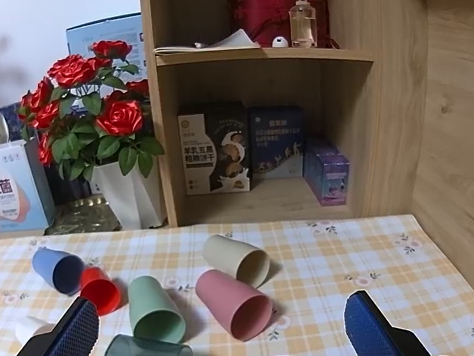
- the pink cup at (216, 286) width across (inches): 2.4
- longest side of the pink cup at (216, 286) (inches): 4.6
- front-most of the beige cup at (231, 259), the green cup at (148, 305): green cup
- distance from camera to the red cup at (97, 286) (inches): 19.2
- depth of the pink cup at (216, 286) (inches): 17.6
